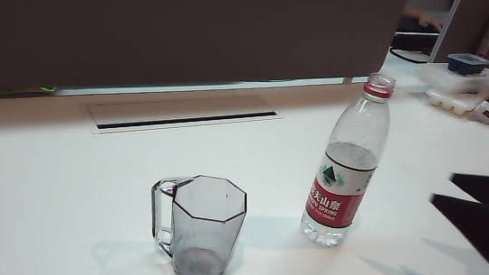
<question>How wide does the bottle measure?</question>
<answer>2.4 inches</answer>
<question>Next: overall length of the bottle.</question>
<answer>9.0 inches</answer>
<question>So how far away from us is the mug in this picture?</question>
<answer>18.4 inches</answer>
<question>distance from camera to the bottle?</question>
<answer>18.3 inches</answer>
